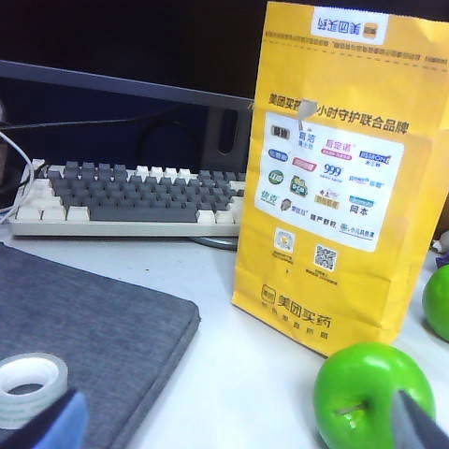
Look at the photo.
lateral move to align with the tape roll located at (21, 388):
left 0.15 meters
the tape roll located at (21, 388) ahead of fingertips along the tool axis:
0.12 meters
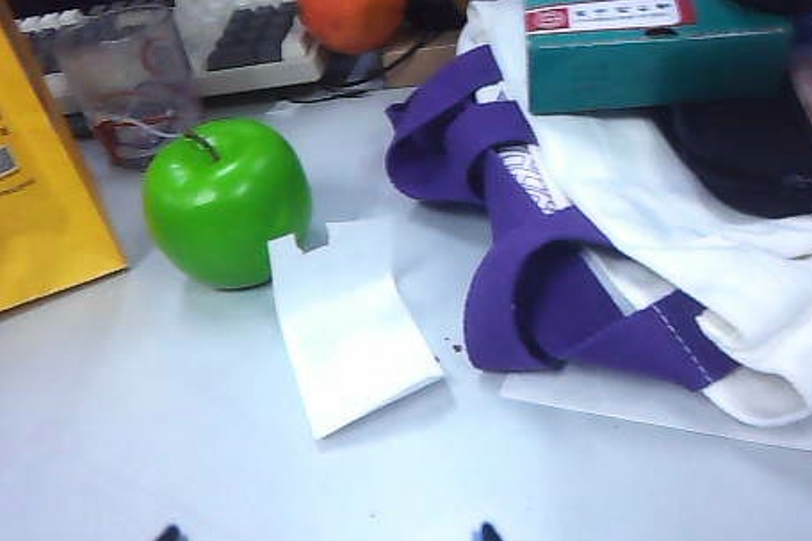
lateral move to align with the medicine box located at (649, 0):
right 0.11 meters
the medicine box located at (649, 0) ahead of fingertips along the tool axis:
0.30 meters
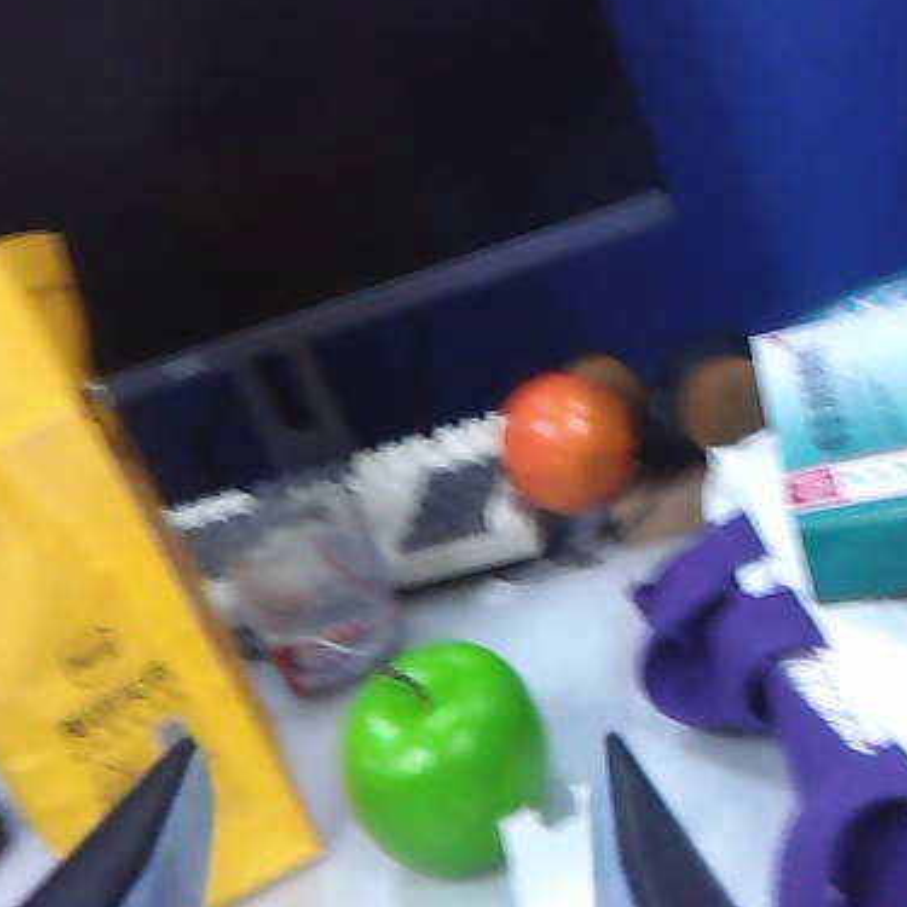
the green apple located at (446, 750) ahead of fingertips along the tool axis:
0.20 meters
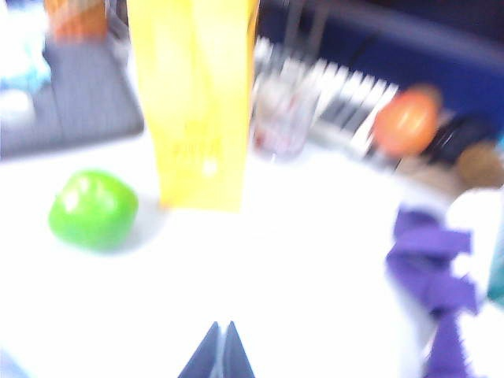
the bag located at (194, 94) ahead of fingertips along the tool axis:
0.23 meters
